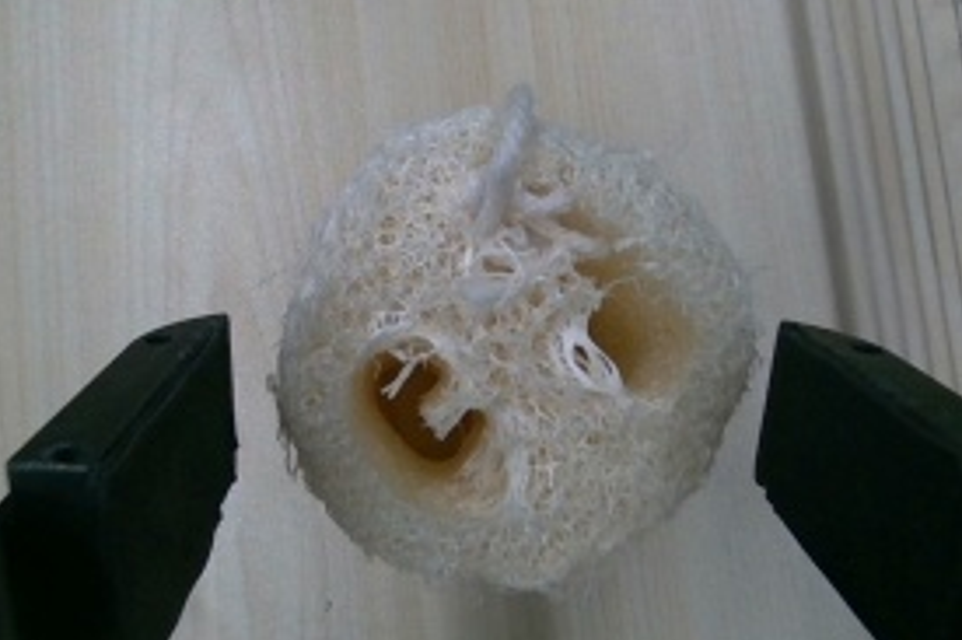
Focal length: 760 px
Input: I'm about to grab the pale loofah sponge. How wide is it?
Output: 5.8 centimeters
